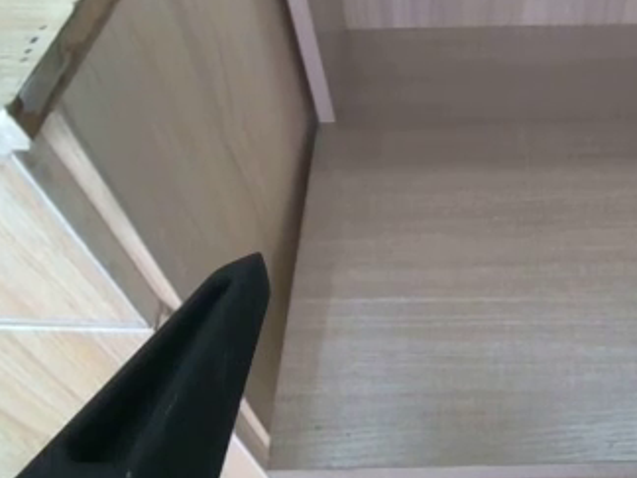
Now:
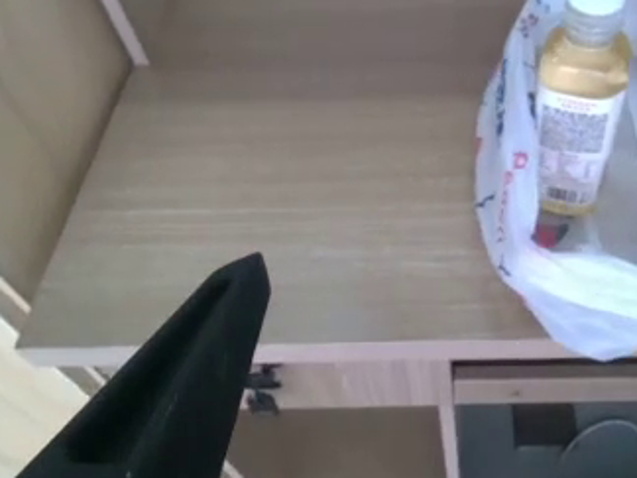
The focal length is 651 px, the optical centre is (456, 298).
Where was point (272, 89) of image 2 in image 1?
[478, 152]
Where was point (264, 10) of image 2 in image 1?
[445, 59]
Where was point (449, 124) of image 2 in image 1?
out of view
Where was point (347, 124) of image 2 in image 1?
[572, 196]
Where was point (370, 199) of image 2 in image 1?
[622, 287]
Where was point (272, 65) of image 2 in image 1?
[471, 124]
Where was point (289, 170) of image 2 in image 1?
[523, 250]
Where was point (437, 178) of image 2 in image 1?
out of view
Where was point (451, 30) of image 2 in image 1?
out of view
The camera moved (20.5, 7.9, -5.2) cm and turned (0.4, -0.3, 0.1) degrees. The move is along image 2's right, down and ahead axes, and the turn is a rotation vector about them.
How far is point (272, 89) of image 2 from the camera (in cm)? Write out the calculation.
Same point in image 1: (478, 152)
Lens distortion: small
Without the rotation = (478, 152) rotated by (-0.4, 0.3, -0.1) degrees = (481, 157)
Parallax in x = 481 - 272 = 209 px
Pixels from centre = 481 - 456 = 25 px
Depth = (focal length × move right - pixels from centre × move ahead) / parallax = (651 × 20.5 - 25 × (-5.2)) / 209 = (13345.5 - (-130)) / 209 = 13475.5 / 209 = 64.5 cm
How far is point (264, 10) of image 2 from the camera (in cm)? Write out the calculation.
Same point in image 1: (445, 59)
Lens distortion: small
Without the rotation = (445, 59) rotated by (-0.4, 0.3, -0.1) degrees = (448, 64)
Parallax in x = 448 - 264 = 184 px
Pixels from centre = 448 - 456 = -8 px
Depth = (focal length × move right - pixels from centre × move ahead) / parallax = (651 × 20.5 - (-8) × (-5.2)) / 184 = (13345.5 - 41.6) / 184 = 13303.9 / 184 = 72.3 cm
